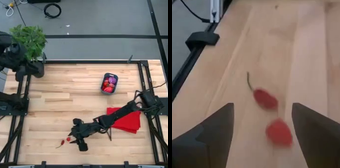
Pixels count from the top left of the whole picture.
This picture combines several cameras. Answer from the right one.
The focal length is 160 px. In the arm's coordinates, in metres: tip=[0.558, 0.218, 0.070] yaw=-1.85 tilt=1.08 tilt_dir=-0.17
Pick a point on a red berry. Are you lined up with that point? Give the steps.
Red berry: pixel (278, 132)
Going straight down, the gripper lands at: (274, 142)
Error right in the image ≈ 0.005 m
Error up in the image ≈ 0.008 m
Image right, in the arm's axes = (cos(yaw), sin(yaw)) = (cos(-1.85), sin(-1.85)) = (-0.276, -0.961)
Image up, in the arm's axes = (-sin(yaw), cos(yaw)) = (0.961, -0.276)
Move = error right × image right + error up × image up = 0.005 × (-0.276, -0.961) + 0.008 × (0.961, -0.276) = (0.006, -0.007) m
Target = tip + move = (0.558, 0.218) + (0.006, -0.007) = (0.564, 0.211) m
Distance to move = √(0.006² + (-0.007)²) = 0.009 m
Lined up (within 0.02 m)? 0.009 < 0.02, so yes
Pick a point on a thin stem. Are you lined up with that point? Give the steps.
Thin stem: pixel (248, 80)
Going straight down, the gripper lands at: (274, 142)
Error right in the image ≈ -0.027 m
Error up in the image ≈ 0.085 m
Image right, in the arm's axes = (cos(yaw), sin(yaw)) = (cos(-1.85), sin(-1.85)) = (-0.276, -0.961)
Image up, in the arm's axes = (-sin(yaw), cos(yaw)) = (0.961, -0.276)
Move = error right × image right + error up × image up = -0.027 × (-0.276, -0.961) + 0.085 × (0.961, -0.276) = (0.089, 0.002) m
Target = tip + move = (0.558, 0.218) + (0.089, 0.002) = (0.647, 0.220) m
Distance to move = √(0.089² + 0.002²) = 0.089 m
Lined up (within 0.02 m)? 0.089 ≥ 0.02, so no
